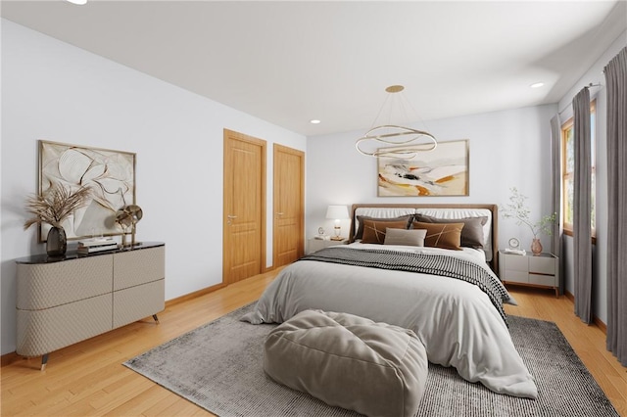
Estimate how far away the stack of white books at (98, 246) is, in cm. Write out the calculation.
Edges: (77, 250), (118, 243)
True span ≈ 35.3 cm
Apparent span = √((118 - 77)² + (250 - 243)²) = 42 px
Focal length ≈ 300 px
Depth = focal length × true span / apparent span = 300 × 35.3 / 42 = 252.1 cm
